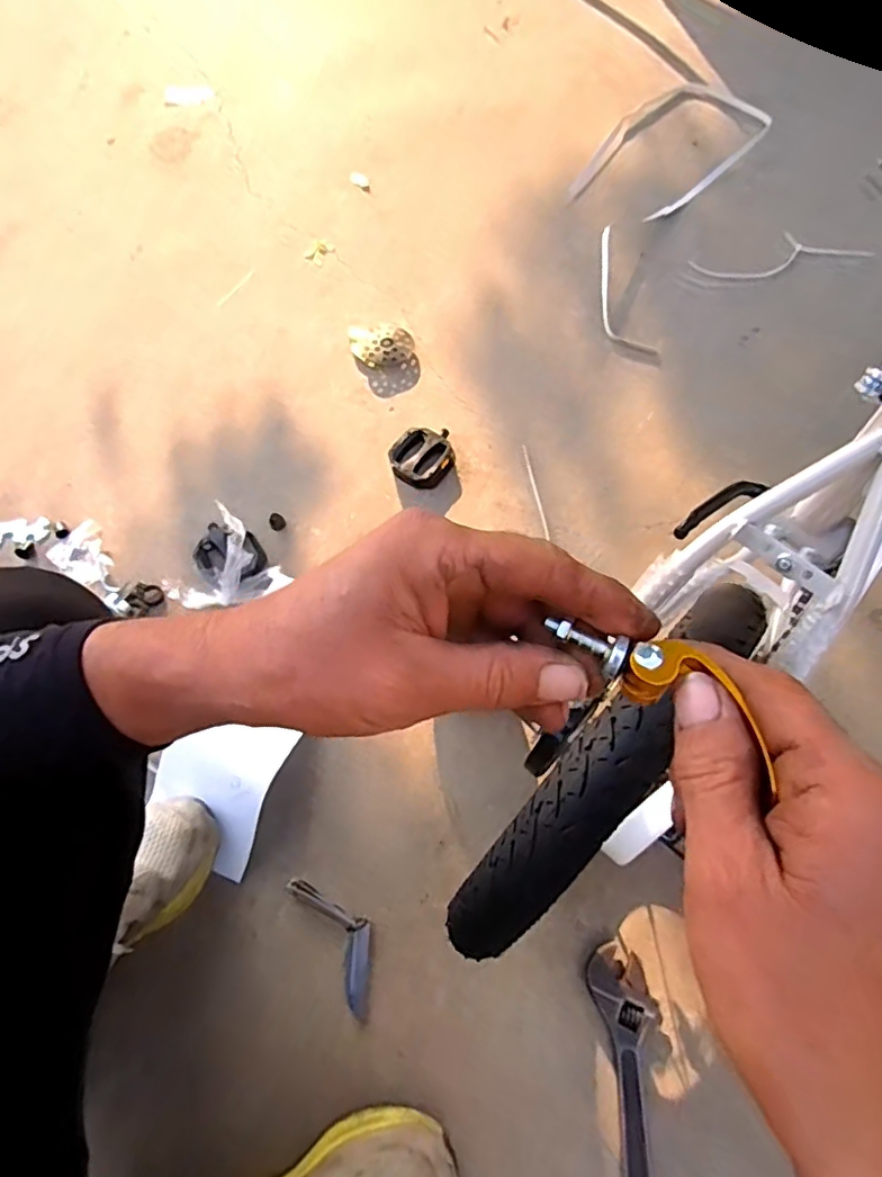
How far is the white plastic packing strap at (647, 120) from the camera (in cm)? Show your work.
Edge pixels: (572, 200), (710, 86)
True size across the view: about 29.0 cm
Apparent size = sqrt((710 - 572)^2 + (200 - 86)^2) = 179 px
Focal length: about 640 px
Distance from the camera = focal length * true size / apparent size = 640 * 29.0 / 179 = 103.7 cm
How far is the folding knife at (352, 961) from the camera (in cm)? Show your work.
Edge pixels: (291, 880), (365, 1023)
True size across the view: about 15.3 cm
Apparent size = sqrt((365 - 291)^2 + (1023 - 880)^2) = 161 px
Distance from the camera = focal length * true size / apparent size = 640 * 15.3 / 161 = 60.8 cm
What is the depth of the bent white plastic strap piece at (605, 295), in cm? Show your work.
Edge pixels: (605, 226), (655, 360)
True size across the view: about 20.4 cm
Apparent size = sqrt((655 - 605)^2 + (360 - 226)^2) = 143 px
Distance from the camera = focal length * true size / apparent size = 640 * 20.4 / 143 = 91.3 cm
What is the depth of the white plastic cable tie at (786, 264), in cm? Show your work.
Edge pixels: (709, 282), (868, 250)
True size across the view: about 23.9 cm
Apparent size = sqrt((868 - 709)^2 + (282 - 250)^2) = 162 px
Distance from the camera = focal length * true size / apparent size = 640 * 23.9 / 162 = 94.4 cm
